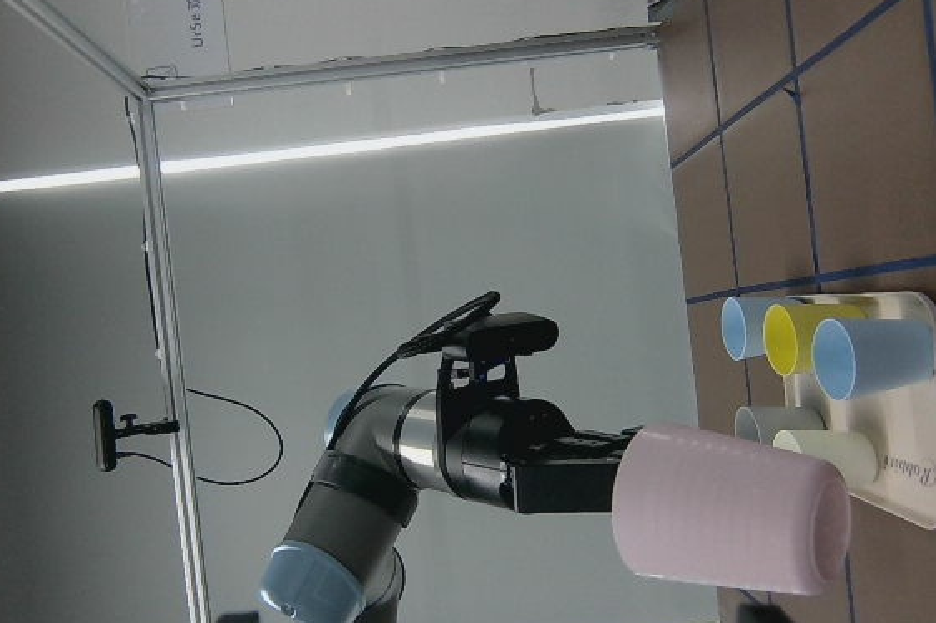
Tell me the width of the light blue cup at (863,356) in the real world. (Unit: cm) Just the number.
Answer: 6.6
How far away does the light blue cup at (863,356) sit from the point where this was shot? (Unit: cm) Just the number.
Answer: 67.3
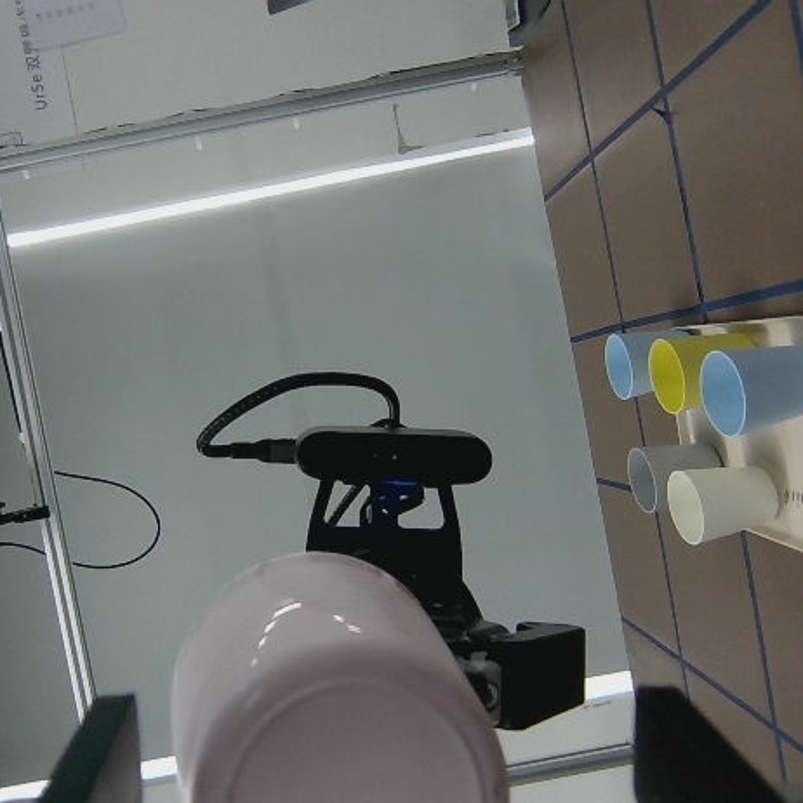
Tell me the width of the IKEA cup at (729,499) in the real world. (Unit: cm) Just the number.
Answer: 6.7
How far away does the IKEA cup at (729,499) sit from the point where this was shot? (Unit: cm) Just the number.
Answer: 80.2
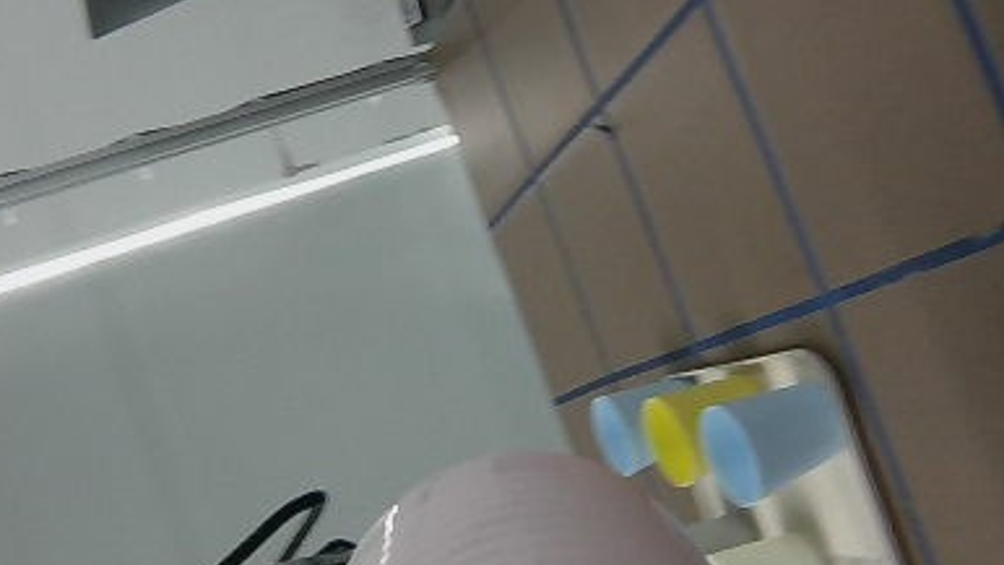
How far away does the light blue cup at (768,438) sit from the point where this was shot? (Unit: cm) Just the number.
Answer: 85.2
